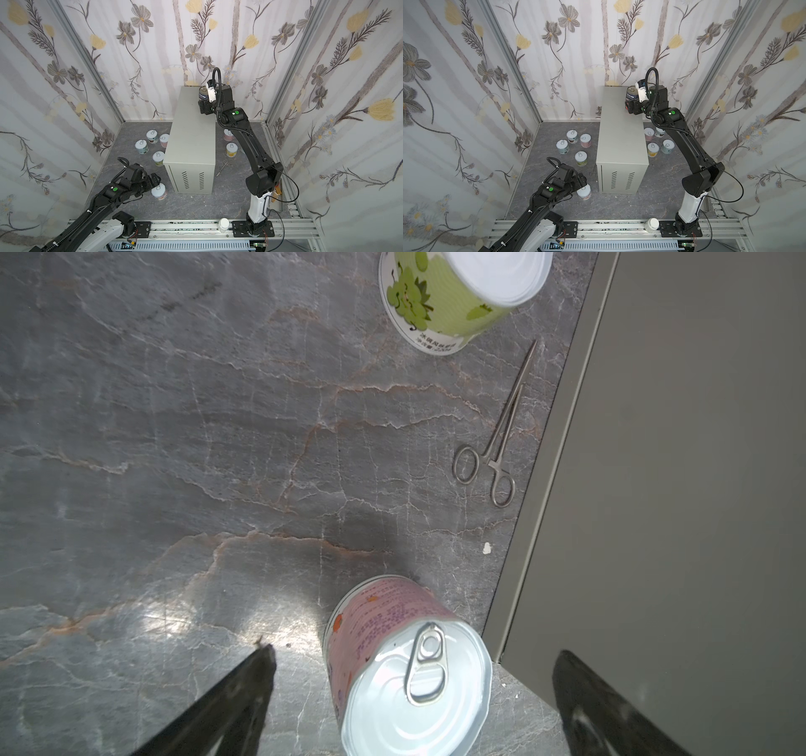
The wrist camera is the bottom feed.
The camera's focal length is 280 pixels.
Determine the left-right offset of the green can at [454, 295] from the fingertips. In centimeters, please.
right: 2.2
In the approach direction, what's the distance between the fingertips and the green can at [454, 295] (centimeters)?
9.9
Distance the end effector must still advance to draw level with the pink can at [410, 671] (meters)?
0.016
